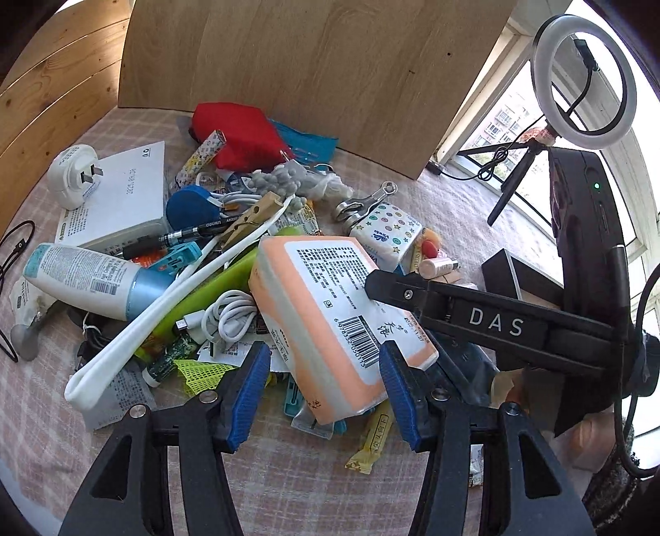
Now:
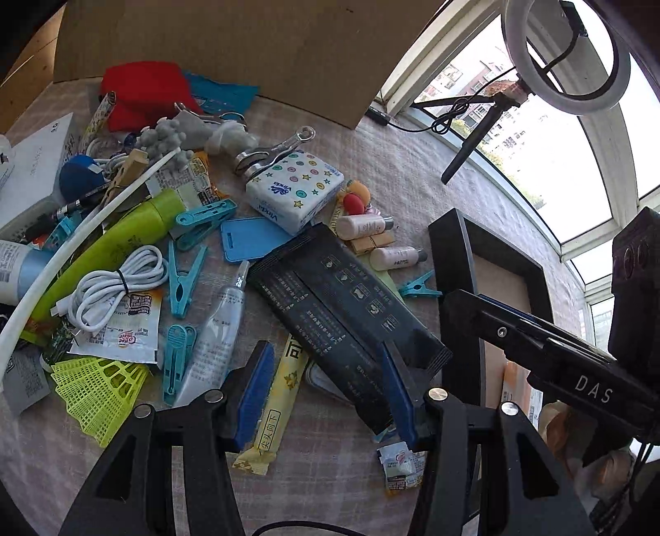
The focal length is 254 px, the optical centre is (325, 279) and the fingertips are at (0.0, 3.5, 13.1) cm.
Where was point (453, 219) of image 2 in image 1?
[502, 258]
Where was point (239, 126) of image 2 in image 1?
[337, 178]
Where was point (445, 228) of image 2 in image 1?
[496, 266]
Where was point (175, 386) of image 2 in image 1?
[298, 397]
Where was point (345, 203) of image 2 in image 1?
[423, 248]
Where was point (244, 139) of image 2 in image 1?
[344, 191]
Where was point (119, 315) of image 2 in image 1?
[249, 332]
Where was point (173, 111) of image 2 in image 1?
[279, 158]
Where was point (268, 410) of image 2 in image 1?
[379, 414]
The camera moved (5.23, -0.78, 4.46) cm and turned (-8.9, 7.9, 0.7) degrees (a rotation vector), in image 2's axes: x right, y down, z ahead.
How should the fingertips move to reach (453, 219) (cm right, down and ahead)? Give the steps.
Same point in image 1: (502, 258)
Lens distortion: too large to triangulate
Depth: about 24.9 cm
Right of the camera: about 14.1 cm
Down from the camera: about -6.6 cm
From the fingertips = (right, down, depth) - fingertips = (14.1, -6.6, 24.9) - (0.0, 3.5, 13.1) = (14.1, -10.1, 11.8) cm
Between the fingers? no
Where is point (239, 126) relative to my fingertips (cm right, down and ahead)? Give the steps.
Same point in image 1: (337, 178)
Lens distortion: too large to triangulate
Depth: about 17.5 cm
Right of the camera: about -7.2 cm
Down from the camera: about -12.8 cm
From the fingertips = (right, down, depth) - fingertips = (-7.2, -12.8, 17.5) - (0.0, 3.5, 13.1) = (-7.2, -16.3, 4.4) cm
Between the fingers? no
